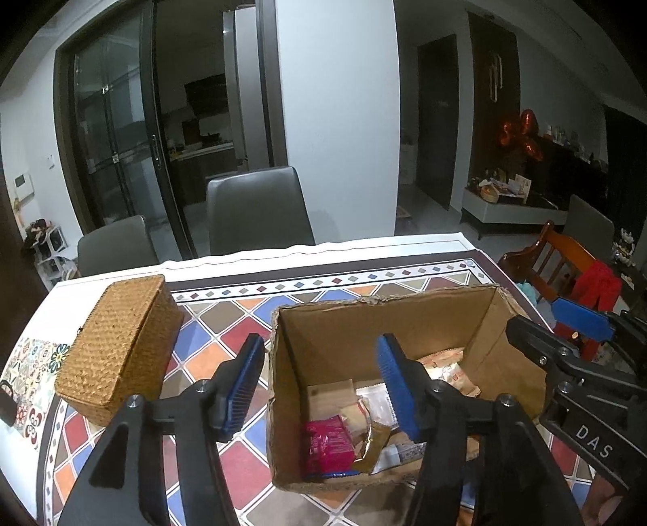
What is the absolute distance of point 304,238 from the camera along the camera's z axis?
0.966 metres

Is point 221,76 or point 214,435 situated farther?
point 221,76

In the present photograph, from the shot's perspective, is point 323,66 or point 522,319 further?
point 323,66

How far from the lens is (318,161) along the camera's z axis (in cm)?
117.8

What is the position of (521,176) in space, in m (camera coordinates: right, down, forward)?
(2.041, -1.008, 1.768)

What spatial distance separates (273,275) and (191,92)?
3.435 meters

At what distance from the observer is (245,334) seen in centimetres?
38.2

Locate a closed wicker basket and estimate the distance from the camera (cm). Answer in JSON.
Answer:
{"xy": [117, 348], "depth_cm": 24.0}

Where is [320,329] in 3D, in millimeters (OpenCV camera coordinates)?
(0, 51, 228)

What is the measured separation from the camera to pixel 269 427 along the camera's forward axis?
126mm

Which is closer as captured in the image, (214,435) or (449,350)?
(214,435)

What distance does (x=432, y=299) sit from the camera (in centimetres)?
21.7

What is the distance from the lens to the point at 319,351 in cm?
24.9

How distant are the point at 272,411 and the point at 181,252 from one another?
1670 millimetres

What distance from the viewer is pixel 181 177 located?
288.3 cm

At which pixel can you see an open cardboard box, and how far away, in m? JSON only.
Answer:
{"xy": [364, 332], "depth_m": 0.236}

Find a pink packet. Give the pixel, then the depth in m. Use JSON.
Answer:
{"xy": [328, 445], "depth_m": 0.206}

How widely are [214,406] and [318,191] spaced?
1305mm

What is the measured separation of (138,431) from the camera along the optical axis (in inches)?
1.96

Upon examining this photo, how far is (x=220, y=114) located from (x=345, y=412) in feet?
12.084
